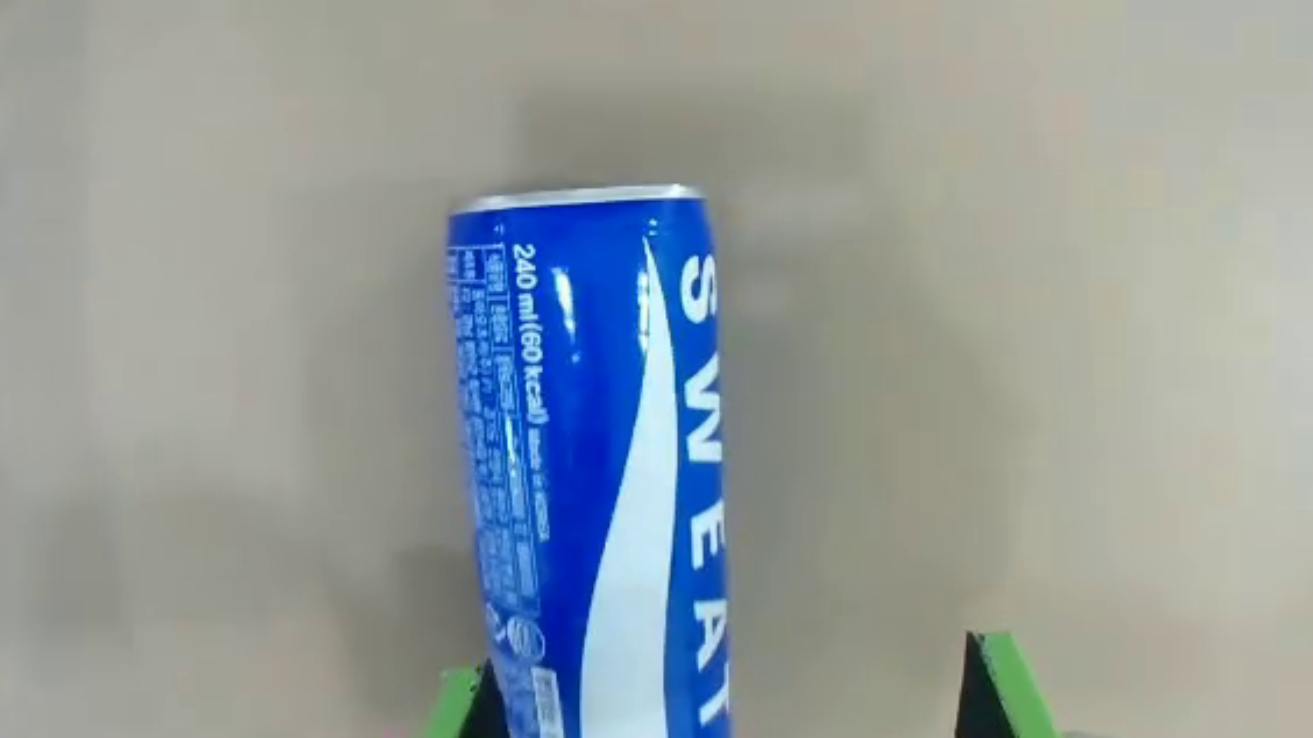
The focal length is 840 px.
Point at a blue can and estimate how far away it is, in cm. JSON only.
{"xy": [583, 289], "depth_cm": 13.7}
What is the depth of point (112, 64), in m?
0.159
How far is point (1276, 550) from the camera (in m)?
0.224
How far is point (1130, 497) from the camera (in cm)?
21.3
